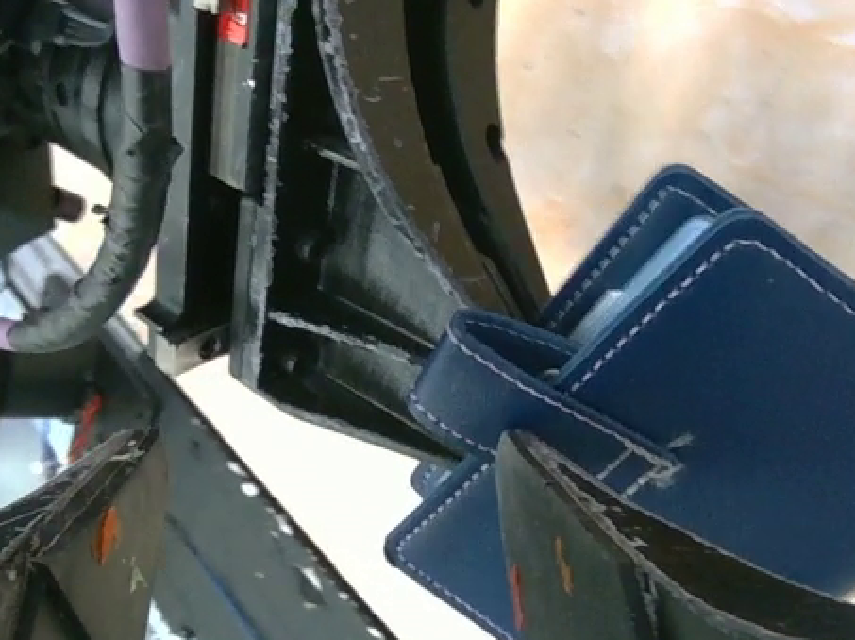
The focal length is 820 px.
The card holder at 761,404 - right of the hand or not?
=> Yep.
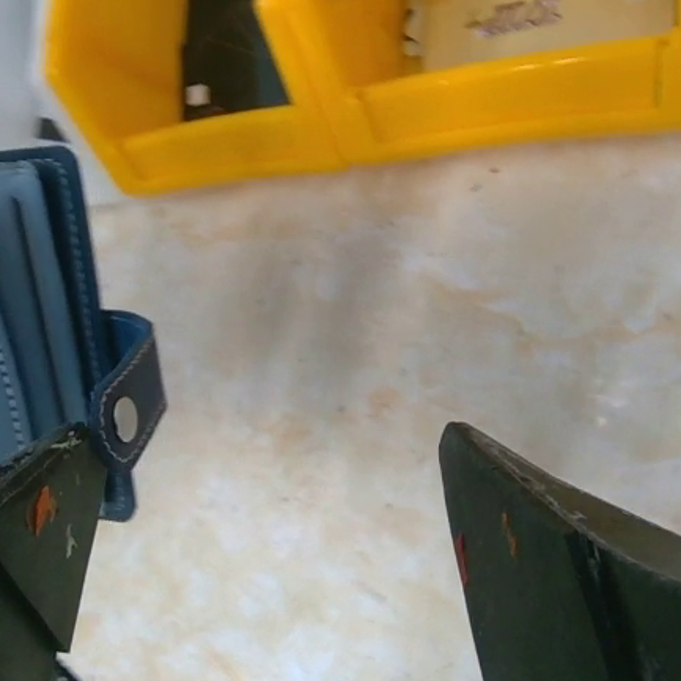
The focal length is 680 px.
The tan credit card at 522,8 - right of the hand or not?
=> Yep.
